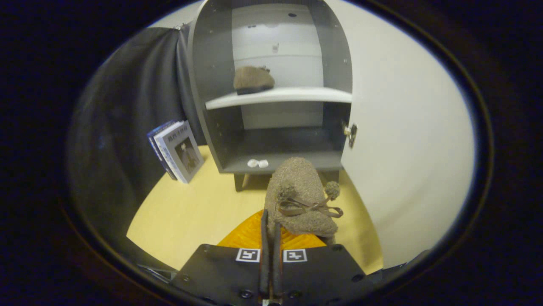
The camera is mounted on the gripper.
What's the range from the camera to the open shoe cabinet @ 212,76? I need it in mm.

approx. 274 mm

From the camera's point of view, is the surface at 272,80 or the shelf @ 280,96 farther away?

the surface at 272,80

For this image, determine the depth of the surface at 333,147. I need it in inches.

approx. 17.0 in

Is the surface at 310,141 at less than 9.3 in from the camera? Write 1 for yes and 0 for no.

0

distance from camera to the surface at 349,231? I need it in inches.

approx. 11.5 in

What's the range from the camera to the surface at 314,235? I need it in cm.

approx. 9.3 cm

